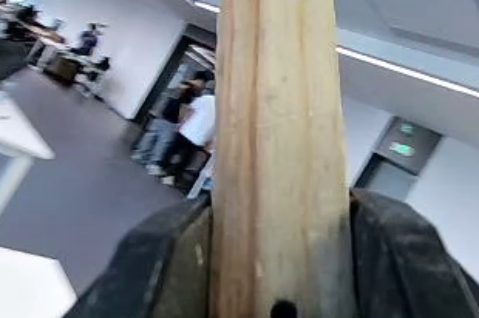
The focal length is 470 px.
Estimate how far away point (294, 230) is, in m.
0.09
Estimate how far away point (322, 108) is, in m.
0.10
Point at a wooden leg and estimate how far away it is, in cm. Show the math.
Location: (271, 39)
Opposite edges: (217, 86), (340, 86)
Size in the image = 340 - 217 = 123 px
Real size ≈ 2.7 cm
Distance = focal length · real size / size in the image = 470 · 2.7 / 123 = 10.3 cm
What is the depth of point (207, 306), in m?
0.09
